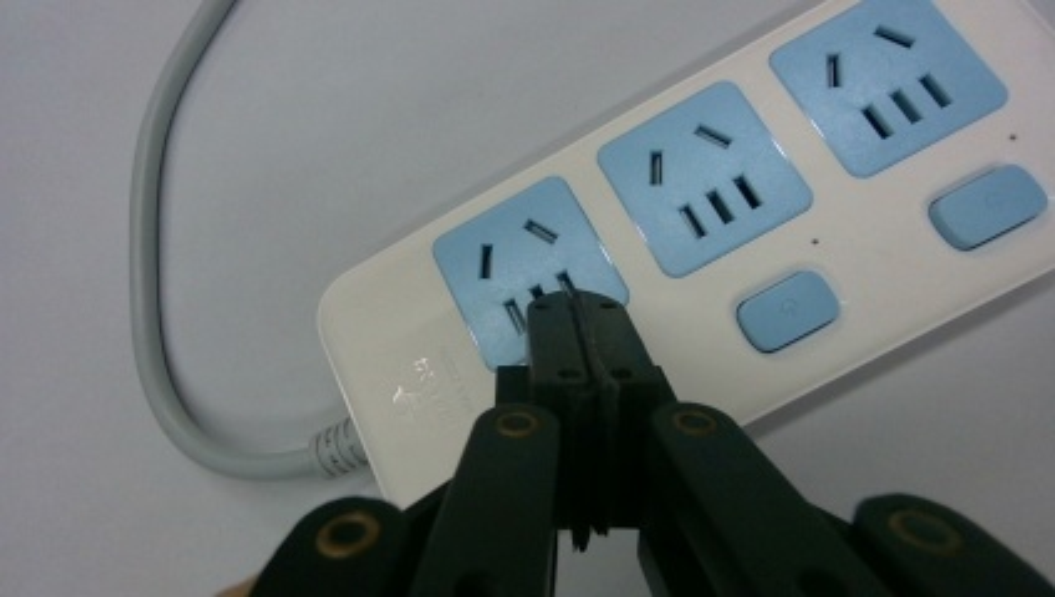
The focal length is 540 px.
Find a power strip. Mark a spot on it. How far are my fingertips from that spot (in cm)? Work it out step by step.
Where the fingertips would meet: at (573, 334), depth: about 11.4 cm
Power strip: at (799, 210), depth: about 11.0 cm
Forward = object depth - fingertip depth = 11.0 - 11.4 = -0.4 cm
Right of the fingertips: about 4.6 cm
Down from the fingertips: about -2.6 cm
Straight-line distance = sqrt(forward^2 + right^2 + down^2) = sqrt((-0.4)^2 + 4.6^2 + (-2.6)^2) = 5.3 cm
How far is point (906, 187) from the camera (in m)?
0.107
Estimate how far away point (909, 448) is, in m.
0.126
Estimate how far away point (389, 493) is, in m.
0.116
